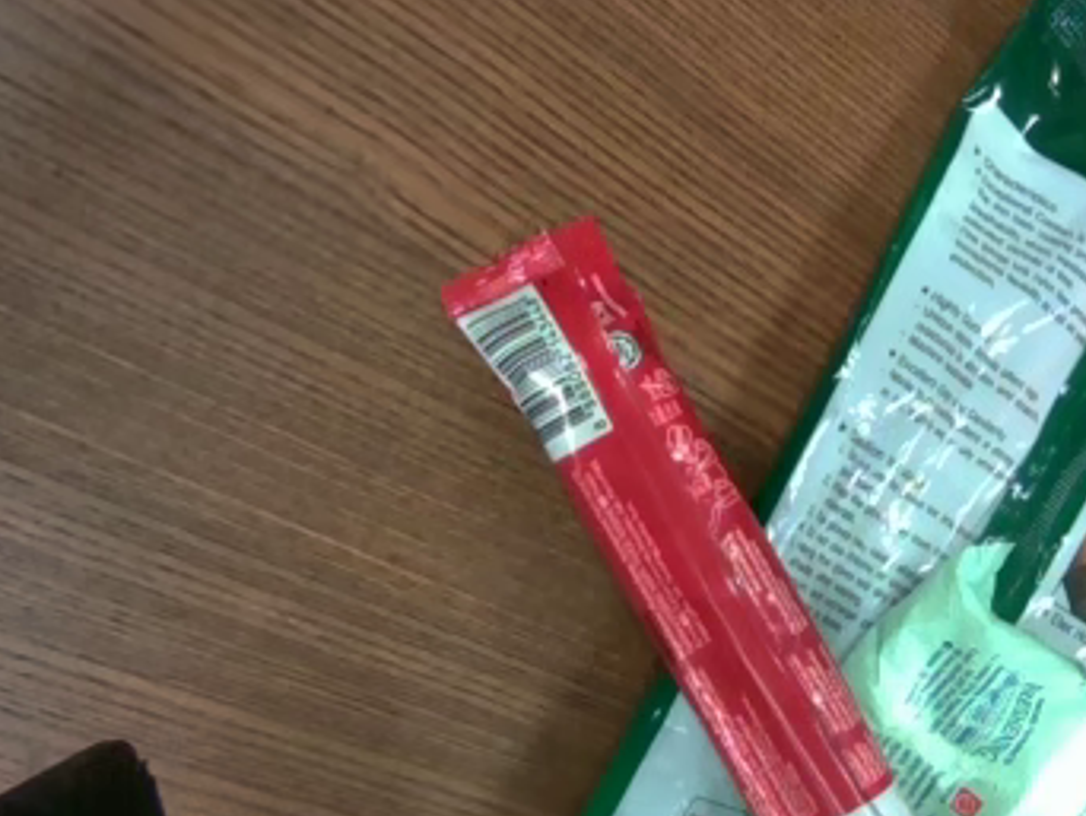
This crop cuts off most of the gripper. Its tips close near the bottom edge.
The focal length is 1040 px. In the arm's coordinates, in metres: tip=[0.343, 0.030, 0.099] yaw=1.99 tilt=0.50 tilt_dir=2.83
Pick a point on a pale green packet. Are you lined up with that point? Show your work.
Pale green packet: pixel (1036, 776)
Spot straight below the gripper: (493, 554)
Gap right in the picture ≈ 0.100 m
Gap up in the picture ≈ -0.043 m
Picture right, in the arm's axes = (cos(yaw), sin(yaw)) = (cos(1.99), sin(1.99)) = (-0.407, 0.913)
Picture up, in the arm's axes = (-sin(yaw), cos(yaw)) = (-0.913, -0.407)
Move = gap right × picture right + gap up × picture up = 0.100 × (-0.407, 0.913) + (-0.043) × (-0.913, -0.407) = (-0.001, 0.109) m
Goal = tip + move = (0.343, 0.030) + (-0.001, 0.109) = (0.342, 0.139) m
Distance to move = √((-0.001)² + 0.109²) = 0.109 m
Lined up (within 0.02 m)? 0.109 ≥ 0.02, so no
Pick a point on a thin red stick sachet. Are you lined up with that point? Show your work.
Thin red stick sachet: pixel (544, 306)
Spot straight below the gripper: (493, 554)
Gap right in the picture ≈ 0.008 m
Gap up in the picture ≈ 0.048 m
Picture right, in the arm's axes = (cos(yaw), sin(yaw)) = (cos(1.99), sin(1.99)) = (-0.407, 0.913)
Picture up, in the arm's axes = (-sin(yaw), cos(yaw)) = (-0.913, -0.407)
Move = gap right × picture right + gap up × picture up = 0.008 × (-0.407, 0.913) + 0.048 × (-0.913, -0.407) = (-0.047, -0.012) m
Goal = tip + move = (0.343, 0.030) + (-0.047, -0.012) = (0.296, 0.018) m
Distance to move = √((-0.047)² + (-0.012)²) = 0.049 m
Lined up (within 0.02 m)? 0.049 ≥ 0.02, so no
